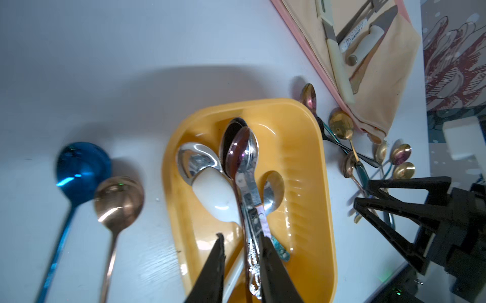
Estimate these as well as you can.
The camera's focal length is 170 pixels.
**Towing the blue handle @ (x=61, y=241) and the gold spoon @ (x=341, y=124) away from the lens together, is the blue handle @ (x=61, y=241) the trailing one?**
yes

**Using clock directions with 12 straight ahead, is the blue handle @ (x=61, y=241) nearer 3 o'clock or 9 o'clock for someone behind the camera facing the same way?**
9 o'clock

**Rebuilding this photo as paper cutout layers, should the blue spoon @ (x=83, y=168) be placed in front of the gold spoon @ (x=341, y=124)?**
yes

**Which direction, right or left as seen in the image, should the blue spoon @ (x=83, y=168) be nudged to get it farther from the gold spoon @ (x=341, y=124)?**
left

**Turned a quarter turn clockwise, would the blue handle @ (x=61, y=241) sit above the gold spoon @ (x=341, y=124) in the picture?**
yes

**Bucketing x into two bins where bin 0 is the left half, which does the blue spoon @ (x=83, y=168) fall in, column 0 or column 1?**
column 0

